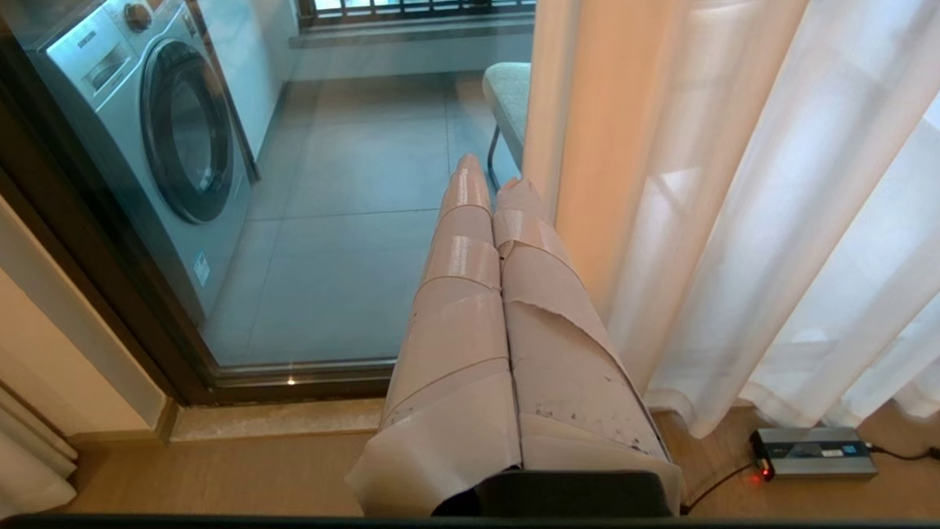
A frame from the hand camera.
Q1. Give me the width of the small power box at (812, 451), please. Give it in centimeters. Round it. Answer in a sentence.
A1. The width across the small power box at (812, 451) works out to 10 centimeters.

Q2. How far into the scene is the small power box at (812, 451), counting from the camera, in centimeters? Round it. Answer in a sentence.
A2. The depth of the small power box at (812, 451) is 117 centimeters.

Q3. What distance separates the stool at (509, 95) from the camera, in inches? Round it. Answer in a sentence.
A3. In camera coordinates, the stool at (509, 95) has a depth of 30 inches.

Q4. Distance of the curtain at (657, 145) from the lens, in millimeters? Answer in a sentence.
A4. Relative to the camera, the curtain at (657, 145) sits at a depth of 660 millimeters.

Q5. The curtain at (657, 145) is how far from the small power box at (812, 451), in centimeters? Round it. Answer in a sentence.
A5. A straight line from the small power box at (812, 451) to the curtain at (657, 145) would be 95 centimeters long.

